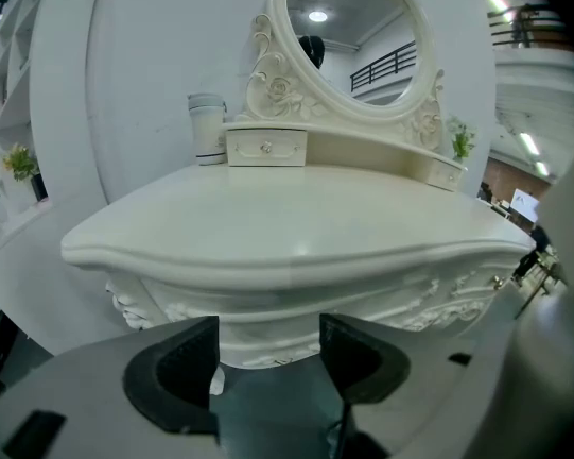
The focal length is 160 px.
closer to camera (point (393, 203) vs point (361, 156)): Point (393, 203)
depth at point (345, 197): 6 in
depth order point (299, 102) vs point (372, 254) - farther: Point (299, 102)
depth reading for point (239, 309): 4 in
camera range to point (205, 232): 4 in
